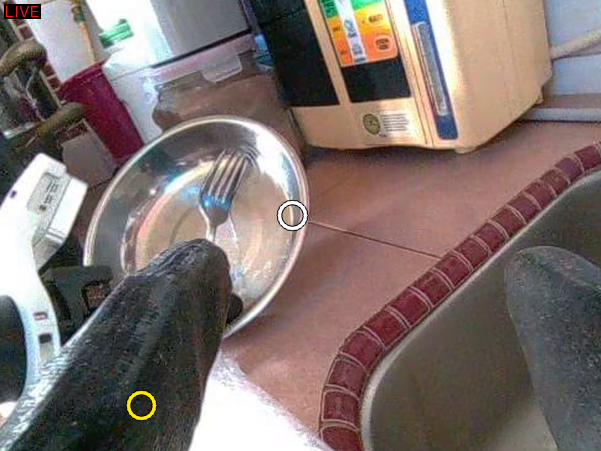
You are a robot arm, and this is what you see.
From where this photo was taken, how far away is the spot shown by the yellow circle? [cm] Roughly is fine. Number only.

6

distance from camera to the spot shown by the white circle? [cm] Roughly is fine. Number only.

33

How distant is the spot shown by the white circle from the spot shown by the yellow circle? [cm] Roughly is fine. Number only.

27

